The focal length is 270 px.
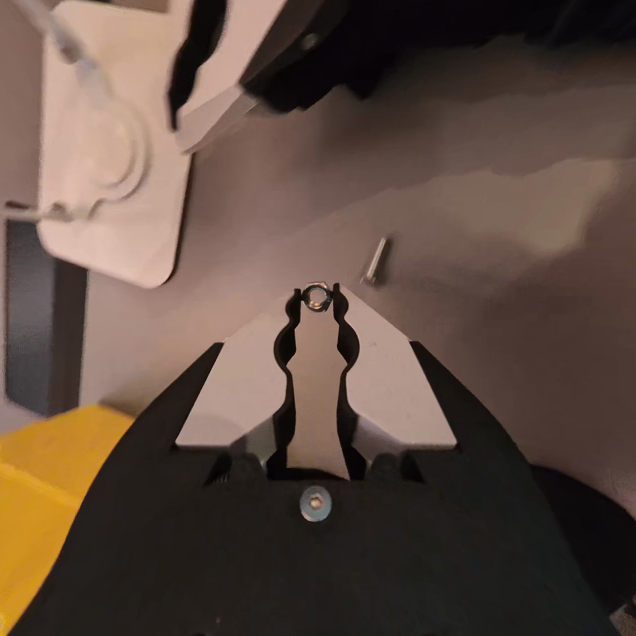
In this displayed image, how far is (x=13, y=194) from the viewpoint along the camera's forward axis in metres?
0.292

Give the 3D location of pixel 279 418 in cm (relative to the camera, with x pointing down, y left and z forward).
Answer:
(2.6, 1.0, 6.9)

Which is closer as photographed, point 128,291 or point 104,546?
point 104,546

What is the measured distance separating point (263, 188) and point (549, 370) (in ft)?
0.900

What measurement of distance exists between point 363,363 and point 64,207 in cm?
33.1

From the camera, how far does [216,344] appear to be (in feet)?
0.309

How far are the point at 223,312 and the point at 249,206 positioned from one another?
0.333 feet

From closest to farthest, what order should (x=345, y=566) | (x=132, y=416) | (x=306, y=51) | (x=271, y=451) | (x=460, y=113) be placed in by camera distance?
(x=345, y=566)
(x=271, y=451)
(x=306, y=51)
(x=460, y=113)
(x=132, y=416)

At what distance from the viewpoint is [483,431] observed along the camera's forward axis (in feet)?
0.216

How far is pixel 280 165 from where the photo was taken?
0.738 feet

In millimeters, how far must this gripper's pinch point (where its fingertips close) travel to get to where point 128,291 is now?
237

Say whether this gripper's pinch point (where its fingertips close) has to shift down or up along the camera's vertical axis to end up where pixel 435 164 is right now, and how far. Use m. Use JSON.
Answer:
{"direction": "up", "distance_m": 0.100}

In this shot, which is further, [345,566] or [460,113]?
[460,113]

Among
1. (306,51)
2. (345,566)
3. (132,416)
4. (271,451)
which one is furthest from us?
(132,416)

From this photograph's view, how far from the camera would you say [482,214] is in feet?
0.652

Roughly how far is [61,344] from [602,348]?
0.524m

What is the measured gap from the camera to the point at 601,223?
0.184m

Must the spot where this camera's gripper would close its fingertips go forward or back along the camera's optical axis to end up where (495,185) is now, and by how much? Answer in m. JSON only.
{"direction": "forward", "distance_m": 0.042}

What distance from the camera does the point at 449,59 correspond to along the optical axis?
188 millimetres

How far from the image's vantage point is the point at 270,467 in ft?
0.892

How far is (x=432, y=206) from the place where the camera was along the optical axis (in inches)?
8.08

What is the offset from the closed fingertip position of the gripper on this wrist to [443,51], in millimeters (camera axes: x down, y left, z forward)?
(-172, -88, 36)

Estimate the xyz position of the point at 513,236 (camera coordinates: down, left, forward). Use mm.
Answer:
(-60, -144, 197)

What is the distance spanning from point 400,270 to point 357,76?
13.8cm

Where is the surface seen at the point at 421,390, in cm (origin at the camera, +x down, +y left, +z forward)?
(2.1, -3.0, 7.6)

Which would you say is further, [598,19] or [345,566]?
[598,19]

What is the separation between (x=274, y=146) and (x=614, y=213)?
0.827 ft
